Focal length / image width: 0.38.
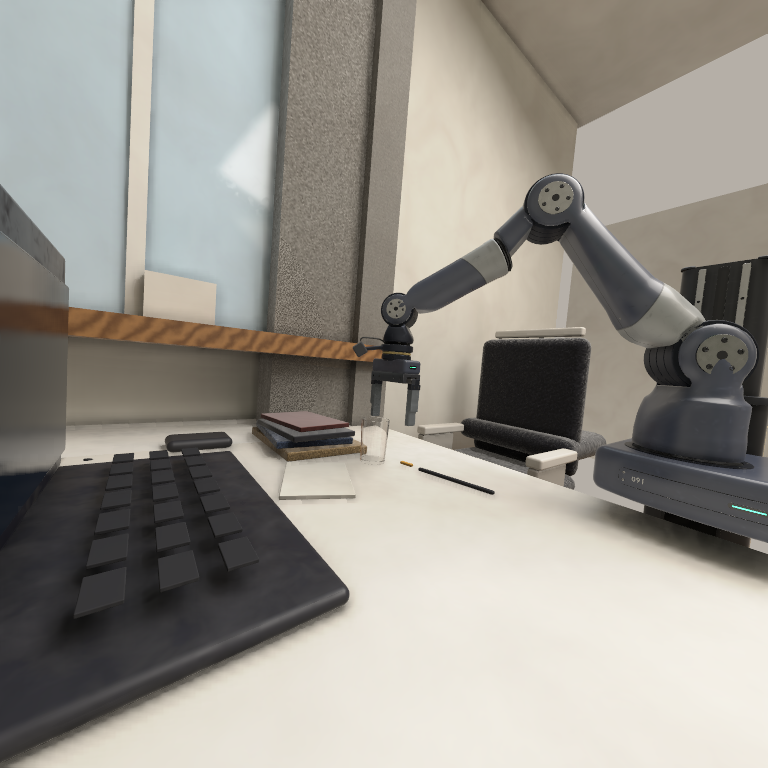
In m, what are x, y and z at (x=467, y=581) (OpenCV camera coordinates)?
(0.095, 0.225, 0.360)

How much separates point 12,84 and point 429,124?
1508 mm

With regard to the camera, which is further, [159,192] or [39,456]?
[159,192]

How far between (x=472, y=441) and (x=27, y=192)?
6.828 ft

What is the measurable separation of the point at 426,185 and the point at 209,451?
5.175 feet

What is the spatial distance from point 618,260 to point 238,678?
2.382ft

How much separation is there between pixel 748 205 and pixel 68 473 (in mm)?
5200

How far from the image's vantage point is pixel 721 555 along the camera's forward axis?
1.515 ft

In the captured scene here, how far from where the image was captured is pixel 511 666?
0.848ft

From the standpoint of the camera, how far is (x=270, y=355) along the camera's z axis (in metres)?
1.052

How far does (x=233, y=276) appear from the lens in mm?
1014

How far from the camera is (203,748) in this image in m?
0.189

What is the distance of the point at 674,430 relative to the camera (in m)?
0.514

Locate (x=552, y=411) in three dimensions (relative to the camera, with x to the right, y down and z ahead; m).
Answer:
(0.761, 0.124, 1.425)

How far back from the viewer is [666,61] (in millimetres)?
1961

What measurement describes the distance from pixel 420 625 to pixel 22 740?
26.4 cm

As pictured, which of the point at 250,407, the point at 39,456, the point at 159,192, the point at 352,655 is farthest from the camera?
the point at 250,407

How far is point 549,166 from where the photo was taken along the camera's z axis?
2.296 m

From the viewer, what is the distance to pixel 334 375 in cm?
118.1

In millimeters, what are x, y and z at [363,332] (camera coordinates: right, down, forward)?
(-78, -195, 1194)

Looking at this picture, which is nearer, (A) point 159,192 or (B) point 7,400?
(B) point 7,400

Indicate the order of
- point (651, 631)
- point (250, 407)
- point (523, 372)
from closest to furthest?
point (651, 631)
point (250, 407)
point (523, 372)

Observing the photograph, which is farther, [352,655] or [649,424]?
[649,424]
